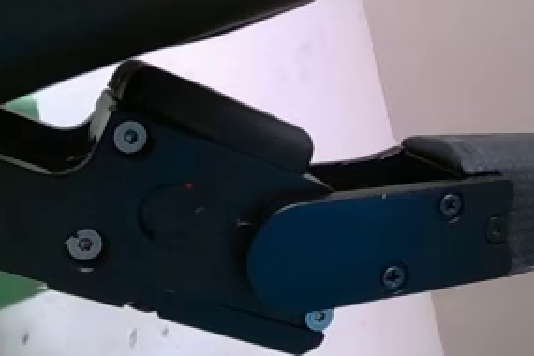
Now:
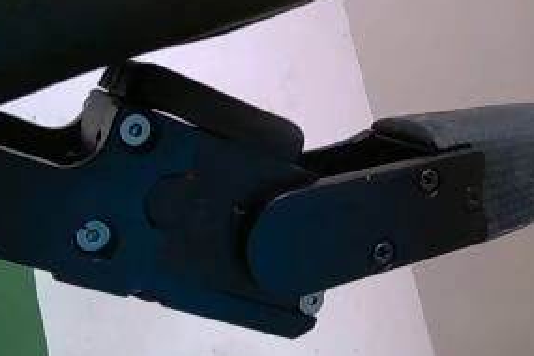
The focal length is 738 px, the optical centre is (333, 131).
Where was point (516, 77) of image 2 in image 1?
[528, 63]
